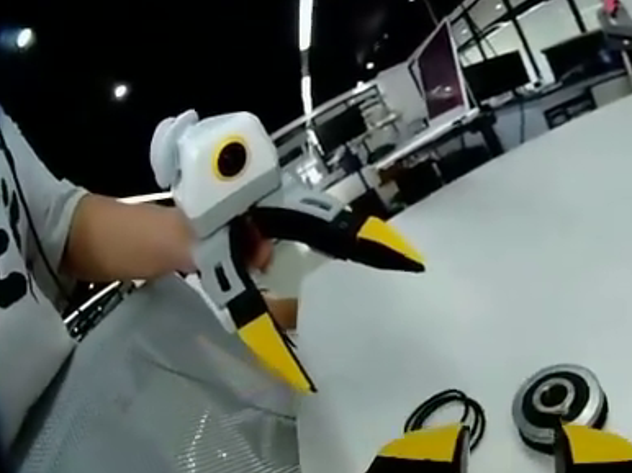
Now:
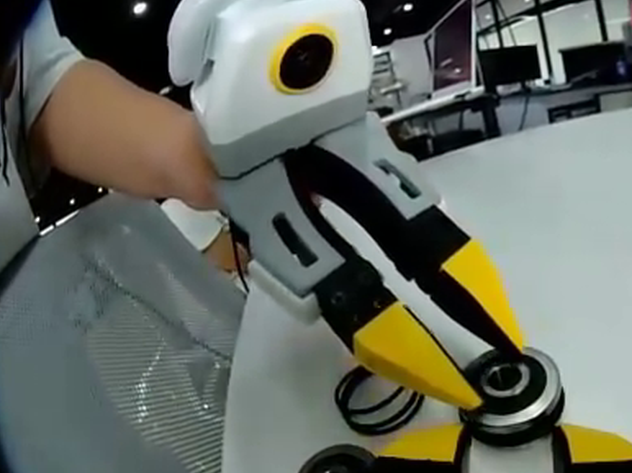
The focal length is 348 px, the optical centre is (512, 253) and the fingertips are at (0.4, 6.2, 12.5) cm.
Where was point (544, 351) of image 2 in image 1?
[583, 365]
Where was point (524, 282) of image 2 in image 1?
[550, 299]
